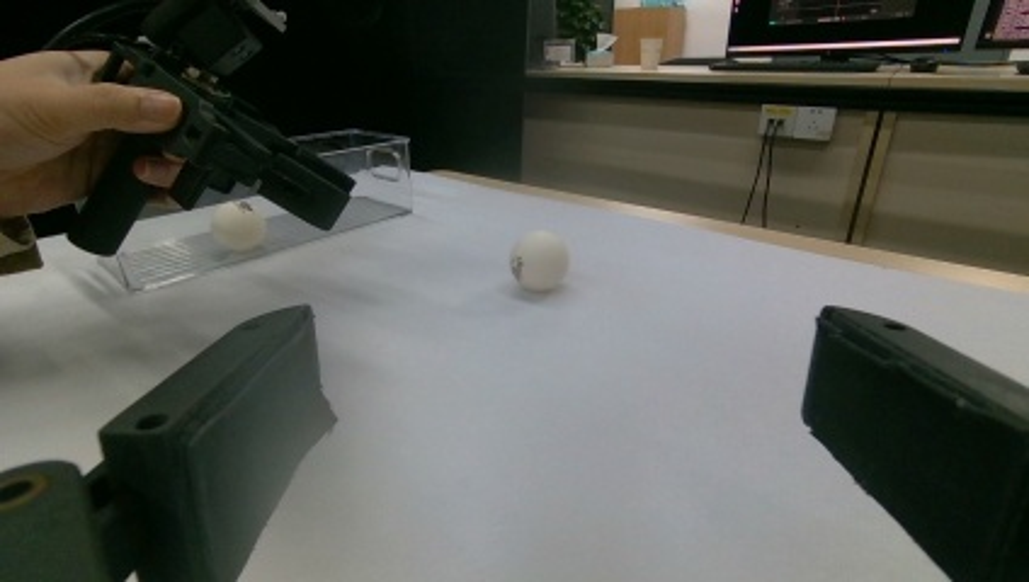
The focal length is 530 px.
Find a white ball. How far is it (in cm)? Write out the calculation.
Position in the image: (542, 248)
Edges: (510, 260), (569, 260)
Size in pixels = 569 - 510 = 59 px
True size: about 3.8 cm
Depth = focal length * true size / size in pixels = 530 * 3.8 / 59 = 34.1 cm
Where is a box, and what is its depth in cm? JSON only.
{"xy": [370, 153], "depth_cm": 47.3}
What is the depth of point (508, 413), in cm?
24.0
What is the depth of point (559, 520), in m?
0.186
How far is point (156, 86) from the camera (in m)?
0.243
